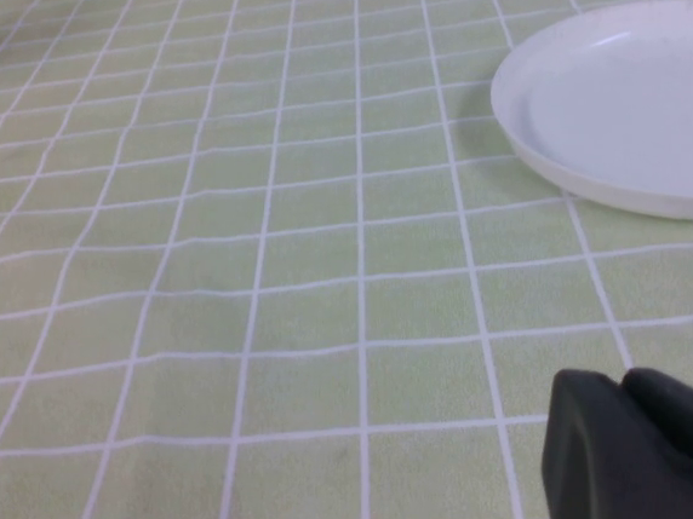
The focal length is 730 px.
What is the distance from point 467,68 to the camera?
44.8 cm

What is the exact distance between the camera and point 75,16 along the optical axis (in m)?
0.628

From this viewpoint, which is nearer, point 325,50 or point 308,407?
point 308,407

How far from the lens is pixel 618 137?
36.9 centimetres

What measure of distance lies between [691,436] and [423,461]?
16.9 centimetres

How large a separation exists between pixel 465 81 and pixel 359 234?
144mm

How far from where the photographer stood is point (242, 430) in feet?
0.896

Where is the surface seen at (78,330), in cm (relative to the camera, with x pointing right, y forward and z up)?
(-12.1, 32.8, -3.2)

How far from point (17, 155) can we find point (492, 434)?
354mm

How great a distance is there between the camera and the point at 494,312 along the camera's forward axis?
0.296 meters

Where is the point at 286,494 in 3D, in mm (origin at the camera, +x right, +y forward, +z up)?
(-21, 250, -81)

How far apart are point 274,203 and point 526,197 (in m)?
0.125

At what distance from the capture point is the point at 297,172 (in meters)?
0.395

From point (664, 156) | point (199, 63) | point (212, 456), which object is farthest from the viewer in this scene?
point (199, 63)

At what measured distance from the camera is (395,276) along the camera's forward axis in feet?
1.056

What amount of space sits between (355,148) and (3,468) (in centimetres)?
23.4

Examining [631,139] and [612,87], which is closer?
[631,139]

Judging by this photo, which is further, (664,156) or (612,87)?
(612,87)

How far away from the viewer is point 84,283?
35.3 cm

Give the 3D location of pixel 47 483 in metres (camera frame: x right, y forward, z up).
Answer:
(-0.110, 0.269, -0.083)

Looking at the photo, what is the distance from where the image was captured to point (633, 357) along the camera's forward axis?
26.9 centimetres

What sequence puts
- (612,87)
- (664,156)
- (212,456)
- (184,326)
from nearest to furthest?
(212,456), (184,326), (664,156), (612,87)

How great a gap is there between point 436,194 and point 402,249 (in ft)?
0.139
